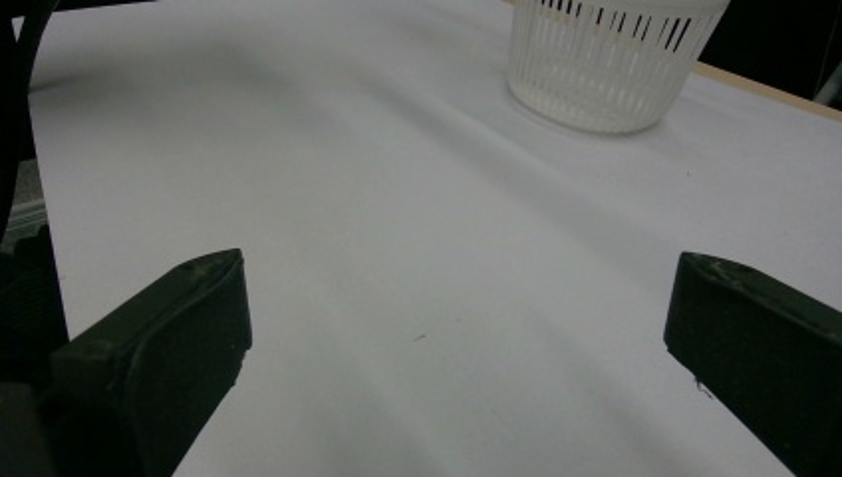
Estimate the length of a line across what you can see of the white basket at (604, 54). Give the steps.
Actual span ~ 12.2 cm
Edges: (509, 66), (690, 66)
Span in pixels = 690 - 509 = 181 px
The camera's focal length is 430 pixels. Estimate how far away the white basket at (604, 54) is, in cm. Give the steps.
Distance from the camera = focal length * actual span / span in pixels = 430 * 12.2 / 181 = 29.0 cm
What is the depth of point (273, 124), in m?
0.314
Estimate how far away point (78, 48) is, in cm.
40.8
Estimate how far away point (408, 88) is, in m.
0.366
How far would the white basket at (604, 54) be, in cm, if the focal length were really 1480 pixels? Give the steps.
Distance from the camera = focal length * actual span / span in pixels = 1480 * 12.2 / 181 = 99.8 cm
